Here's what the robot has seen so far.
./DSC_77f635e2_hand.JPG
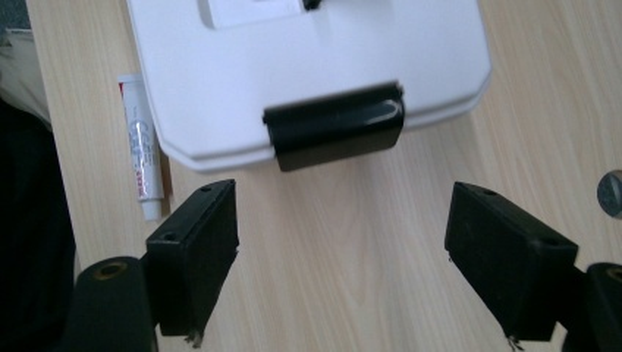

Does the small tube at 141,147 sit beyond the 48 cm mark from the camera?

No.

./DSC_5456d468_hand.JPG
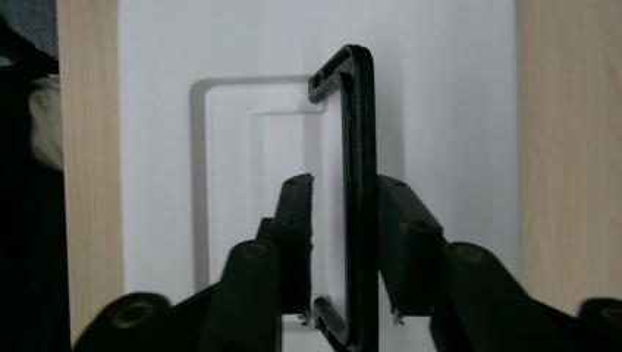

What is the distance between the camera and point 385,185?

Roughly 9.4 cm.

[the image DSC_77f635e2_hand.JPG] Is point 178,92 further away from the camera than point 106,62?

No.

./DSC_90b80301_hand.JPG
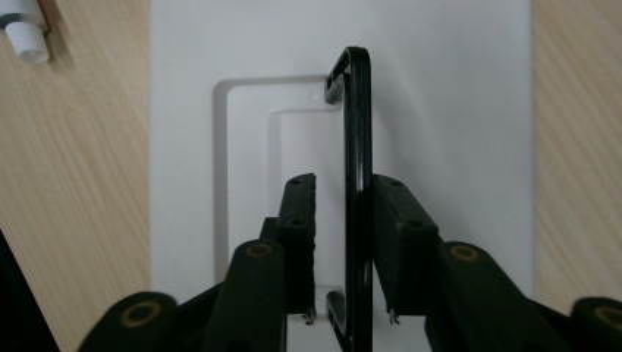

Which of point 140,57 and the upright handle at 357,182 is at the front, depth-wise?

The upright handle at 357,182.

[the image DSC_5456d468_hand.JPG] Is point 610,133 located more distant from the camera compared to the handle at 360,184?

Yes.

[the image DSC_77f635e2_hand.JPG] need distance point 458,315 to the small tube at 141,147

Roughly 32.9 cm.

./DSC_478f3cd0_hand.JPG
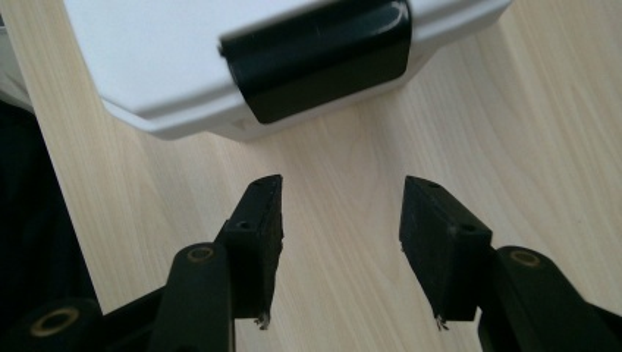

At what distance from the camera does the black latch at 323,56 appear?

Roughly 11.5 cm.

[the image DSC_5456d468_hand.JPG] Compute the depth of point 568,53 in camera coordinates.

Roughly 27.3 cm.

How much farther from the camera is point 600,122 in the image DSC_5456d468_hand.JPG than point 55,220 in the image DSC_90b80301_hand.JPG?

8.9 cm.

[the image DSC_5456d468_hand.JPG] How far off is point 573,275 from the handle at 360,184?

Roughly 30.0 cm.

